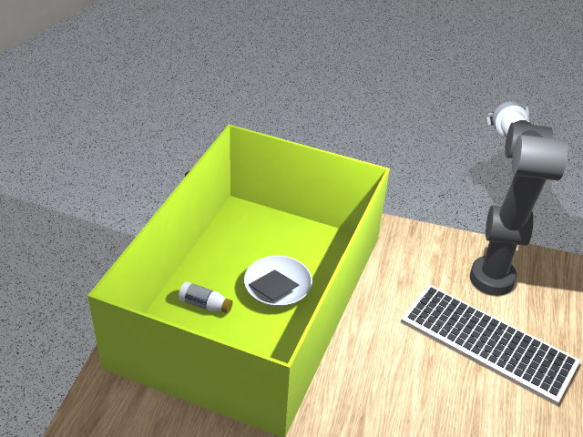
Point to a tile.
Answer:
(273,285)

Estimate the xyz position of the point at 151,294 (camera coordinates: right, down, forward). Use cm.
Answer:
(-30.4, 16.5, 165.8)

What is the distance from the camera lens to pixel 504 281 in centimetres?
172.7

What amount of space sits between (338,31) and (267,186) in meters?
2.682

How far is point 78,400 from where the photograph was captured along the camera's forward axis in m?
1.487

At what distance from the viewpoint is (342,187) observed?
1.795 meters

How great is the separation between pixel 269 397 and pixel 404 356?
35.7 cm

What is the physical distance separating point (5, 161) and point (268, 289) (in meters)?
2.100

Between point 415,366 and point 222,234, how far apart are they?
568 millimetres

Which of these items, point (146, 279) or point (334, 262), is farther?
point (334, 262)

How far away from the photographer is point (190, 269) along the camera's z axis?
175.5 cm

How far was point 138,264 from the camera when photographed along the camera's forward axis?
1548 mm

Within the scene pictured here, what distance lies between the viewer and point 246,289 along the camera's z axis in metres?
1.717

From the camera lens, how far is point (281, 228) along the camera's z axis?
187.2 cm

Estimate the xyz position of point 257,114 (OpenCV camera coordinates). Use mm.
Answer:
(-166, -507, 3706)

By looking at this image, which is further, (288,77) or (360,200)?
(288,77)

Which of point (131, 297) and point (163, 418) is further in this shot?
point (131, 297)

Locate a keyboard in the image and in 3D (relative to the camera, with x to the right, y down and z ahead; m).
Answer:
[492,343], at (0.425, 0.265, 1.615)

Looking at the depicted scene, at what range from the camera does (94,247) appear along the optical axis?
117.37 inches
